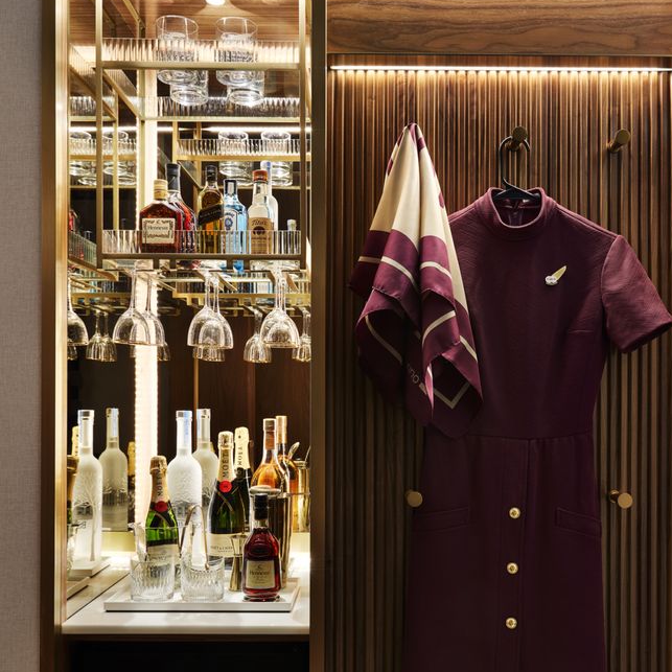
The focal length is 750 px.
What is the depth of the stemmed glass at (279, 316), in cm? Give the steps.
Edges: (280, 268), (279, 349)
Real size ≈ 19.9 cm
Apparent size = √((280 − 279)² + (349 − 268)²) = 81 px
Depth = focal length × real size / apparent size = 750 × 19.9 / 81 = 184.3 cm
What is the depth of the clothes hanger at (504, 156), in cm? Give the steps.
Edges: (515, 127), (529, 203)
Real size ≈ 18.2 cm
Apparent size = √((529 − 515)² + (203 − 127)²) = 77 px
Depth = focal length × real size / apparent size = 750 × 18.2 / 77 = 177.3 cm
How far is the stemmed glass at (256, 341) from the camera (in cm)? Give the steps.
Edges: (256, 309), (256, 364)
Real size ≈ 14.1 cm
Apparent size = 364 − 309 = 55 px
Depth = focal length × real size / apparent size = 750 × 14.1 / 55 = 192.3 cm
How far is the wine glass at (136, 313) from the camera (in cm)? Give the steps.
Edges: (133, 269), (133, 347)
Real size ≈ 18.7 cm
Apparent size = 347 − 269 = 78 px
Depth = focal length × real size / apparent size = 750 × 18.7 / 78 = 179.8 cm
